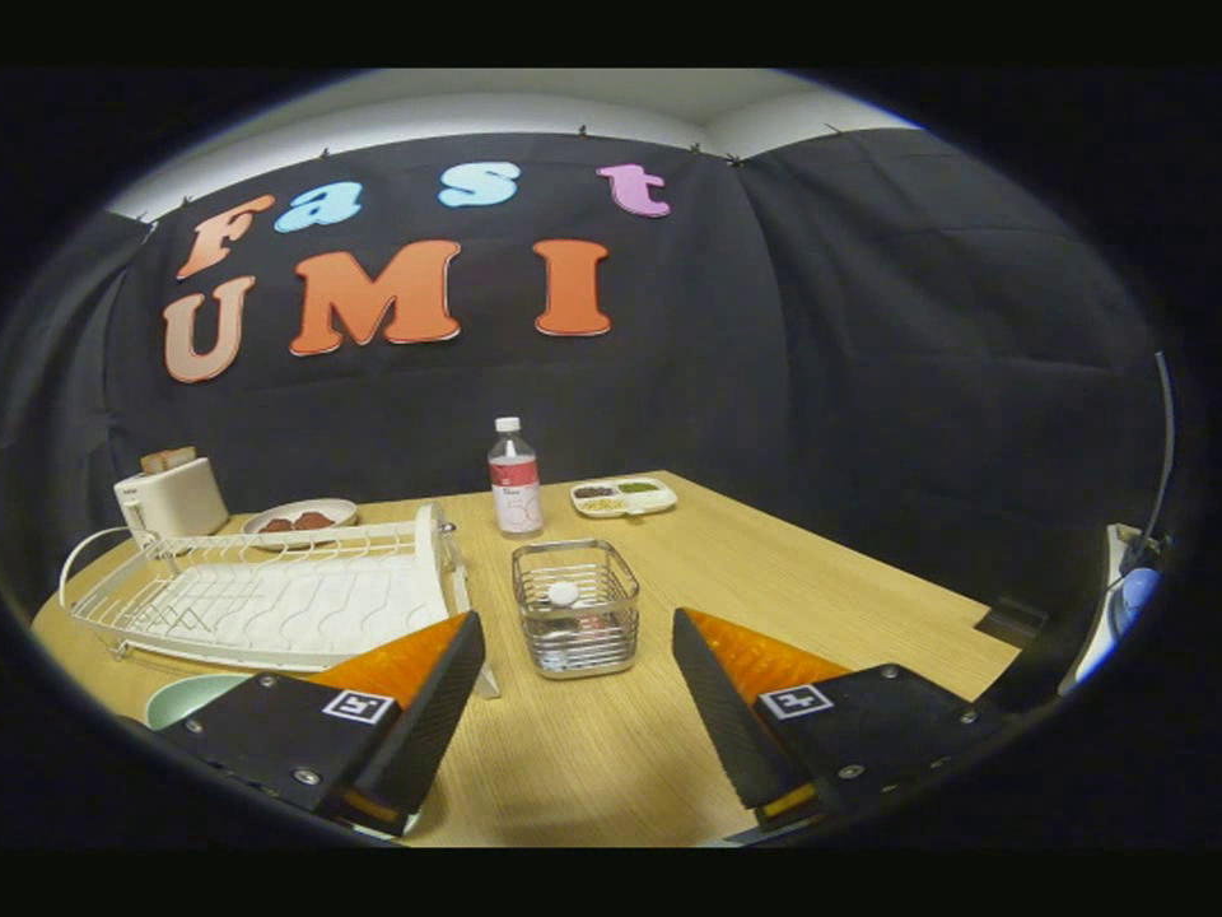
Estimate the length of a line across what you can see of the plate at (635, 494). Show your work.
True span ≈ 16.5 cm
Opposite edges: (572, 501), (673, 492)
Apparent span = √((673 − 572)² + (501 − 492)²) = 101 px
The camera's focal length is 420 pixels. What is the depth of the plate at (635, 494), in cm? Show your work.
Depth = focal length × true span / apparent span = 420 × 16.5 / 101 = 68.6 cm
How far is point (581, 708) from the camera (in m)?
0.234
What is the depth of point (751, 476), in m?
0.951
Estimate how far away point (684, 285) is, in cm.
80.8
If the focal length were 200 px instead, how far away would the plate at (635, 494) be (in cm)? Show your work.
Depth = focal length × true span / apparent span = 200 × 16.5 / 101 = 32.7 cm
